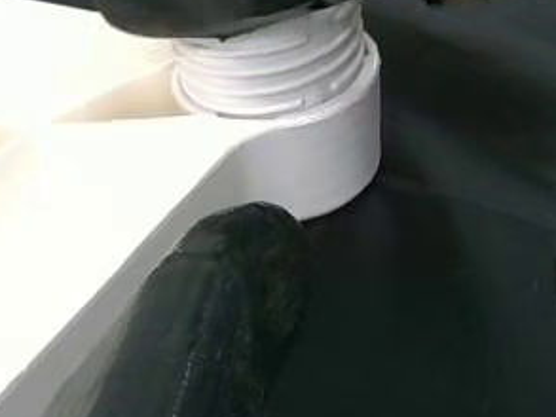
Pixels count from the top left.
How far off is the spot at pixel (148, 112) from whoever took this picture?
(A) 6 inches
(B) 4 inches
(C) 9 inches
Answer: (C) 9 inches
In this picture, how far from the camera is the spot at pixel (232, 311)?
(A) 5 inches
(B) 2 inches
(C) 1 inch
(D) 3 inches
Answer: (D) 3 inches
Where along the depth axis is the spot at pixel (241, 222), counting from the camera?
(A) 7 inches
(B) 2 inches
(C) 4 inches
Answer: (C) 4 inches
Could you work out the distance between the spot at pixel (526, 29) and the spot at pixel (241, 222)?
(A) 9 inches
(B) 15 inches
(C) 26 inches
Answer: (A) 9 inches
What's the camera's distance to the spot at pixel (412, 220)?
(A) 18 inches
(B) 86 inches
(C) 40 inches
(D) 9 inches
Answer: (D) 9 inches
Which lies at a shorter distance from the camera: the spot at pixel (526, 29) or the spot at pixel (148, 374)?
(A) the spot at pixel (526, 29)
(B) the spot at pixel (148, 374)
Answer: (B) the spot at pixel (148, 374)
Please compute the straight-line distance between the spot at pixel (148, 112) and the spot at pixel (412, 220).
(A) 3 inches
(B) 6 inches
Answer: (A) 3 inches
